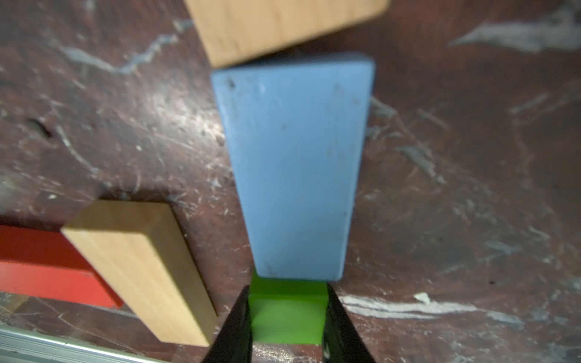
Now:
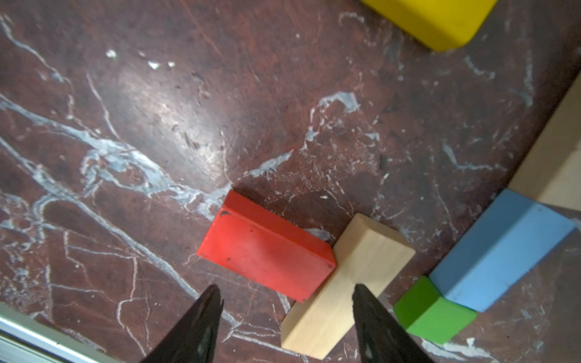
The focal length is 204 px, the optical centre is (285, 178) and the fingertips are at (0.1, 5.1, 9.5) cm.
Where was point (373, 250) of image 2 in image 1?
[97, 248]
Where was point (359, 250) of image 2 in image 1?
[85, 251]
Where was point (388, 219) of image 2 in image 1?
[136, 192]
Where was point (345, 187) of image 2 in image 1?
[53, 177]
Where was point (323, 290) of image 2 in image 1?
[119, 294]
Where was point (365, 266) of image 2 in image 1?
[113, 267]
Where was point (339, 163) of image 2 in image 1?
[10, 154]
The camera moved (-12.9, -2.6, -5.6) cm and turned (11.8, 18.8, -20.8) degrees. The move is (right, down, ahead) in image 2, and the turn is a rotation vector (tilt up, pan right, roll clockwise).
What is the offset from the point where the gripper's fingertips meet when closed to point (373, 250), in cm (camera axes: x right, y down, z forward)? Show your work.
Same point in image 1: (97, 248)
Lens distortion: small
With the camera's turn undone = (97, 248) rotated by (-11.8, -18.8, 20.8) degrees = (-158, 214)
Parallax in x = -158 - 373 = -531 px
Pixels from centre = -158 - 285 = -443 px
Depth = (focal length * move right - pixels from centre * move ahead) / parallax = (204 * (-12.9) - (-443) * (-5.6)) / (-531) = (-2631.6 - 2480.8) / (-531) = -5112.4 / (-531) = 9.6 cm
Right of the camera: about 4.1 cm
Down from the camera: about 3.2 cm
Offset = (right, down, depth) - fingertips = (4.1, 3.2, 9.6) - (0.1, 5.1, 9.5) = (4.0, -1.9, 0.1) cm
Is that point where the fingertips would close? maybe
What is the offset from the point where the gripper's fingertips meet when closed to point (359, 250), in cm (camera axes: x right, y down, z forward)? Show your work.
Same point in image 1: (85, 251)
Lens distortion: small
With the camera's turn undone = (85, 251) rotated by (-11.8, -18.8, 20.8) degrees = (-195, 212)
Parallax in x = -195 - 359 = -554 px
Pixels from centre = -195 - 285 = -480 px
Depth = (focal length * move right - pixels from centre * move ahead) / parallax = (204 * (-12.9) - (-480) * (-5.6)) / (-554) = (-2631.6 - 2688) / (-554) = -5319.6 / (-554) = 9.6 cm
Right of the camera: about 3.5 cm
Down from the camera: about 3.2 cm
Offset = (right, down, depth) - fingertips = (3.5, 3.2, 9.6) - (0.1, 5.1, 9.5) = (3.4, -1.9, 0.1) cm
Is that point where the fingertips would close? maybe
